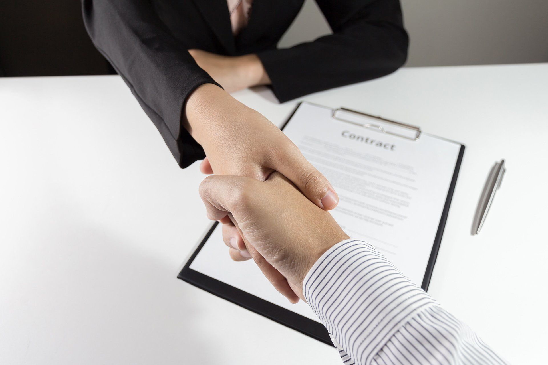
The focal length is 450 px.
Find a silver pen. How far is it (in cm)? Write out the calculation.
Pixel: (487, 195)
Edges: (472, 235), (502, 159)
Apparent span = √((502 - 472)² + (235 - 159)²) = 82 px
Actual span ≈ 9.8 cm
Distance = focal length × actual span / apparent span = 450 × 9.8 / 82 = 53.8 cm
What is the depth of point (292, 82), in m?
0.659
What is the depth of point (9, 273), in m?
0.445
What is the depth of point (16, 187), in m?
0.517
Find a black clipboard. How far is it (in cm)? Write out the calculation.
Pixel: (286, 313)
Edges: (232, 302), (462, 144)
Apparent span = √((462 - 232)² + (302 - 144)²) = 279 px
Actual span ≈ 27.0 cm
Distance = focal length × actual span / apparent span = 450 × 27.0 / 279 = 43.5 cm
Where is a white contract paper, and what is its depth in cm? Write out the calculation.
Pixel: (365, 192)
Edges: (194, 269), (459, 148)
Apparent span = √((459 - 194)² + (269 - 148)²) = 291 px
Actual span ≈ 34.5 cm
Distance = focal length × actual span / apparent span = 450 × 34.5 / 291 = 53.4 cm
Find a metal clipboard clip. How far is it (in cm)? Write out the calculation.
Pixel: (376, 123)
Edges: (334, 111), (419, 135)
Apparent span = √((419 - 334)² + (135 - 111)²) = 88 px
Actual span ≈ 12.2 cm
Distance = focal length × actual span / apparent span = 450 × 12.2 / 88 = 62.4 cm
